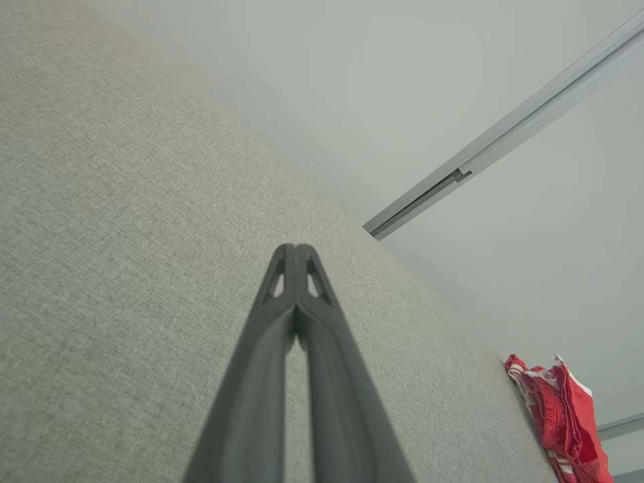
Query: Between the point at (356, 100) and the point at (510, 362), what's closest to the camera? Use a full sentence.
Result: Measured from the camera, the closer of the point at (356, 100) and the point at (510, 362) is the point at (510, 362).
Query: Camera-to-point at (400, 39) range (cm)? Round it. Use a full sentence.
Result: From the viewpoint of this photo, the point at (400, 39) is 58 centimeters away.
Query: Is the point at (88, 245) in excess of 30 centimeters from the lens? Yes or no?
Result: No
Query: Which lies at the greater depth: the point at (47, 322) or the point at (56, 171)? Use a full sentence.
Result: Comparing the point at (56, 171) and the point at (47, 322), the more distant object is the point at (56, 171).
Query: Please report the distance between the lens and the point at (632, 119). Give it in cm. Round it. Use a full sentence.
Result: The point at (632, 119) appears at a camera distance of 61 centimeters.
